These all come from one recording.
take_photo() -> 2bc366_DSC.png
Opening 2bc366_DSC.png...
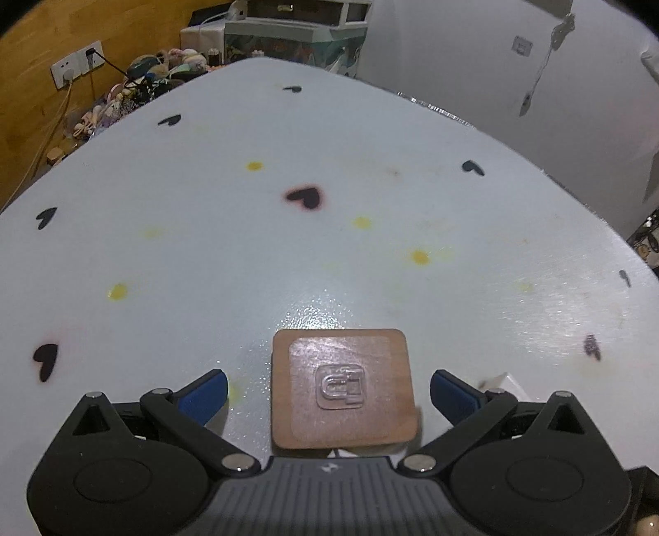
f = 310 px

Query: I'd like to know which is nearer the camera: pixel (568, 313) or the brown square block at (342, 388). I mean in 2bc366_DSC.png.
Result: brown square block at (342, 388)
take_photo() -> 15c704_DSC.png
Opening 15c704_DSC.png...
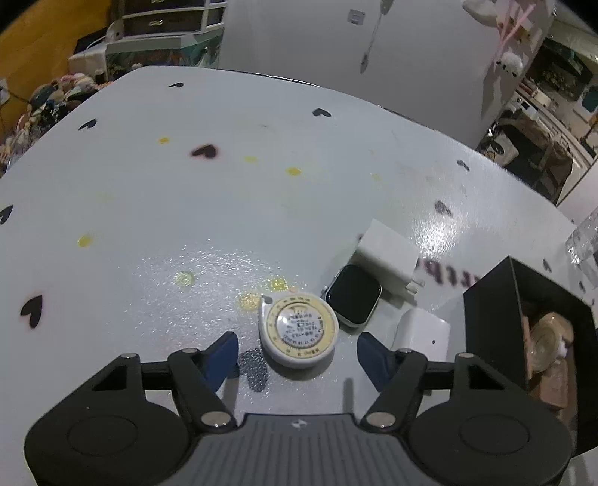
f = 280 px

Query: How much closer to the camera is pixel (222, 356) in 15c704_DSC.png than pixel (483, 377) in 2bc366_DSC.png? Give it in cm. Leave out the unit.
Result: 6.3
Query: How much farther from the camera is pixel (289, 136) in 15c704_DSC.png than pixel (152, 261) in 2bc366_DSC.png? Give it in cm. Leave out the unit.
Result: 12.2
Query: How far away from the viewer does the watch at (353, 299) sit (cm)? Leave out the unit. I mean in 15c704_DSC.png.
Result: 20.1
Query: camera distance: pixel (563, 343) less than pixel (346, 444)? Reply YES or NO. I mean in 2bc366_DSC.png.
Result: NO
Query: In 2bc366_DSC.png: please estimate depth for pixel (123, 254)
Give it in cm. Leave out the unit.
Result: 19.3
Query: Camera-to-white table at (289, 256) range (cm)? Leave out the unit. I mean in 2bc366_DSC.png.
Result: 20.6
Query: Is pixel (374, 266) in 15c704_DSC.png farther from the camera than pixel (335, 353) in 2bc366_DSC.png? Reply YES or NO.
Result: YES
